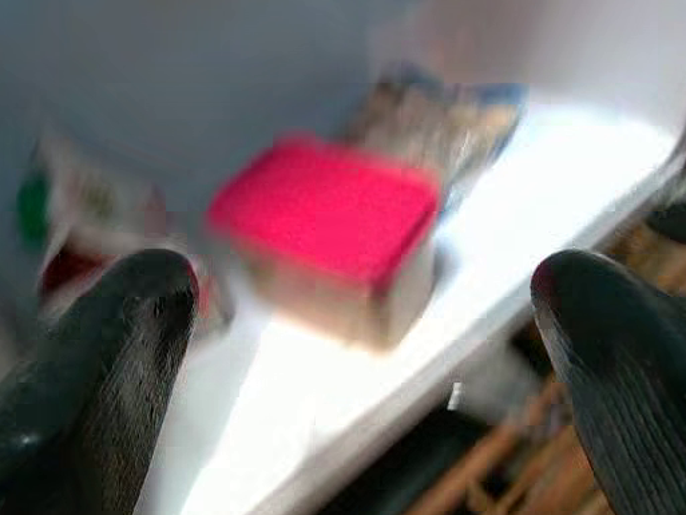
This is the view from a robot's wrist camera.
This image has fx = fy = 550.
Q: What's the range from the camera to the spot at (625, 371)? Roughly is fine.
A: 7 cm
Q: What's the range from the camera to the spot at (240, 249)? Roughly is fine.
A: 28 cm
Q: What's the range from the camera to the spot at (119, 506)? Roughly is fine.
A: 7 cm
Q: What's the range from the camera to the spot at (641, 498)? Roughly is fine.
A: 7 cm
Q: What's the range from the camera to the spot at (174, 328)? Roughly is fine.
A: 9 cm
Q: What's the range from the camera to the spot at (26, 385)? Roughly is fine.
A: 6 cm
